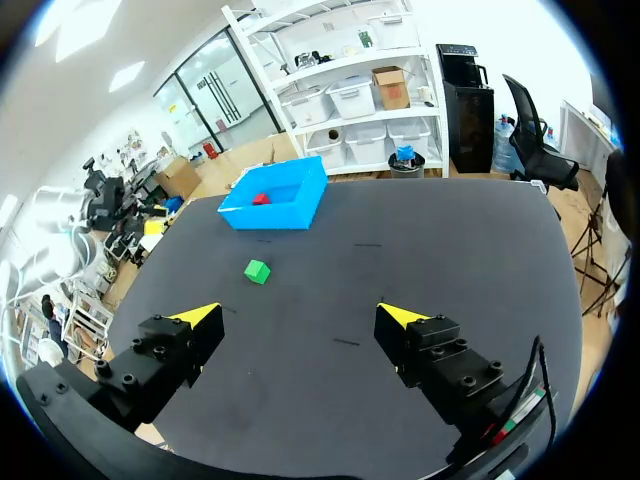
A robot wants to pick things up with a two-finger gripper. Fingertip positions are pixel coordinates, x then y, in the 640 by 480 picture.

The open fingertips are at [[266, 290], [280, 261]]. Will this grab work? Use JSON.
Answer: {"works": false, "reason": "misses"}

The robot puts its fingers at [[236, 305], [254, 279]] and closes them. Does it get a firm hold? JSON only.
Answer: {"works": false, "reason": "finger_hits_object"}

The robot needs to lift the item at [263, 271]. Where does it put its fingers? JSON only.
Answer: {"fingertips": [[249, 287], [266, 261]]}

